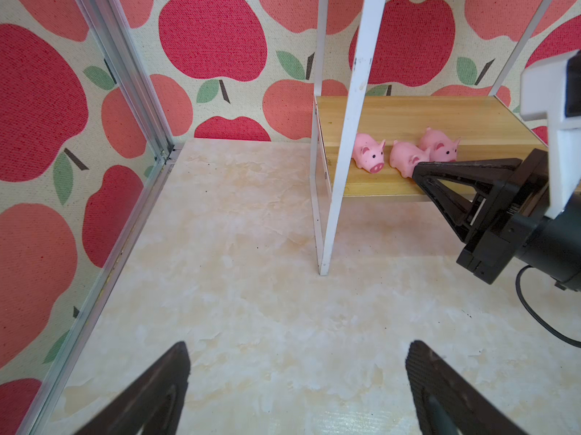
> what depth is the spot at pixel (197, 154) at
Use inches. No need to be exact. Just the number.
21
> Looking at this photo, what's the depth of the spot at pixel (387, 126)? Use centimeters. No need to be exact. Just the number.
33
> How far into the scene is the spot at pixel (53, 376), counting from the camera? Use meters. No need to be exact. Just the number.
0.34
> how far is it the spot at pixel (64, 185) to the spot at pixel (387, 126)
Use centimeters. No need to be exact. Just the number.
46
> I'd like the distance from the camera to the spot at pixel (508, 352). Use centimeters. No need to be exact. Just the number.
31
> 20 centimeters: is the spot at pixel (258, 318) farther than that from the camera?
Yep.
